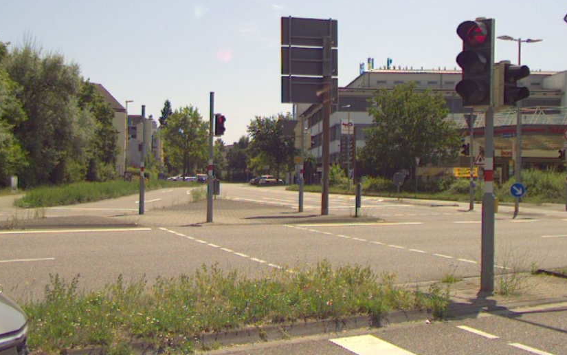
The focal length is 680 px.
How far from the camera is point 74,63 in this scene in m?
42.8

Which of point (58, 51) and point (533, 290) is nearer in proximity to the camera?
point (533, 290)

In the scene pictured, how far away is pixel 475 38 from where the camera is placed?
9.43 meters

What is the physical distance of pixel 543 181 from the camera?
5258 cm

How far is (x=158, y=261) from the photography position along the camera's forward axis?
10.1 metres

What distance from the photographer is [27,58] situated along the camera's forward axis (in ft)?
138

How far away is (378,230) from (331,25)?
10.3 metres

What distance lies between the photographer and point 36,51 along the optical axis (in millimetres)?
42437

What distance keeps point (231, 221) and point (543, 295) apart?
987 centimetres

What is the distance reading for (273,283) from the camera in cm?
767

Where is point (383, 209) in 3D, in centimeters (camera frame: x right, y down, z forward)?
(354, 111, 2521)

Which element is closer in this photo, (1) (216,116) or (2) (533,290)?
(2) (533,290)

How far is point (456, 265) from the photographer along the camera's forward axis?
11.2 metres

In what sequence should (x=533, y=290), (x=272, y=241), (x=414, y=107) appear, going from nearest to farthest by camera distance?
(x=533, y=290) < (x=272, y=241) < (x=414, y=107)

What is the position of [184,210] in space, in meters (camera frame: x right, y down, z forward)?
(-3.15, 1.01, 21.09)

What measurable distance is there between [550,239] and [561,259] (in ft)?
15.7

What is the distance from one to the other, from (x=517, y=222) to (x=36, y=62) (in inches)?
1272

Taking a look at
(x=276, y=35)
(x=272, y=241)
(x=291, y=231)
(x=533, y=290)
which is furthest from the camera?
(x=276, y=35)

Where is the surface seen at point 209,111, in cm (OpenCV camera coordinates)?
(-211, -178, 1897)

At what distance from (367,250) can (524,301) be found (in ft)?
14.4

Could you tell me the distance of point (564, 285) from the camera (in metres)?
9.69

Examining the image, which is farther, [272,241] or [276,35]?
[276,35]

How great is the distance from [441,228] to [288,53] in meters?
9.10
